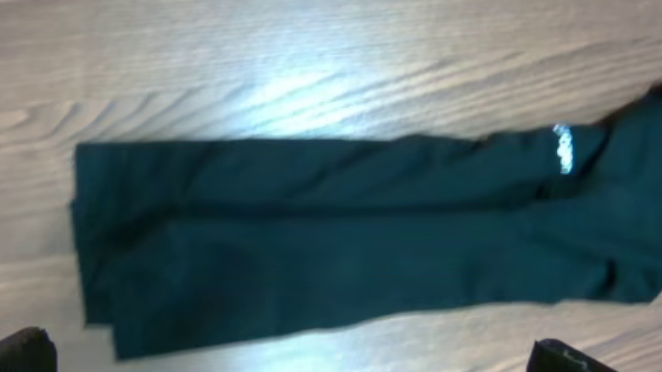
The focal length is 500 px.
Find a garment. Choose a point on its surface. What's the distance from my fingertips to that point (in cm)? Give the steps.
Where the fingertips would meet: at (289, 356), depth ≈ 9.5 cm
Garment: at (251, 239), depth ≈ 39.4 cm
Ahead = object depth − fingertip depth = 39.4 − 9.5 = 29.9 cm
Right of the fingertips ≈ -3.4 cm
Down from the fingertips ≈ 1.2 cm
Total distance = √(ahead² + right² + down²) = √(29.9² + (-3.4)² + 1.2²) = 30.1 cm
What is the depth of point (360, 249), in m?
0.420
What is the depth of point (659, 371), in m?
0.483
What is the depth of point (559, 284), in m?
0.446
